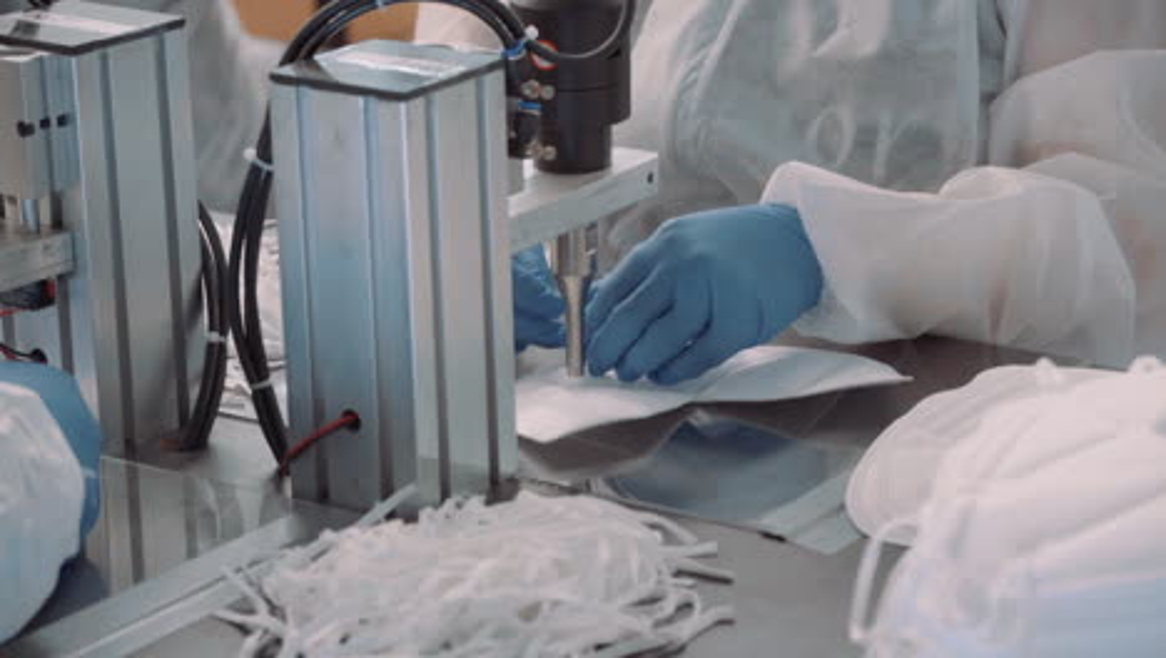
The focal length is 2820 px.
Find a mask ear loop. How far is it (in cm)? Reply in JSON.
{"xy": [868, 581], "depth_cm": 127.2}
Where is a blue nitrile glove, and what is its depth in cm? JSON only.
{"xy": [703, 292], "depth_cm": 185.9}
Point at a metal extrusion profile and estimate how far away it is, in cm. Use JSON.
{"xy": [397, 267], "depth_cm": 153.1}
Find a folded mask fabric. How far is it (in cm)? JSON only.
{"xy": [726, 382], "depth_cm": 179.7}
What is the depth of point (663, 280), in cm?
185.7
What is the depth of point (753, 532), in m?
1.552
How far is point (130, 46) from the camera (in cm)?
161.8
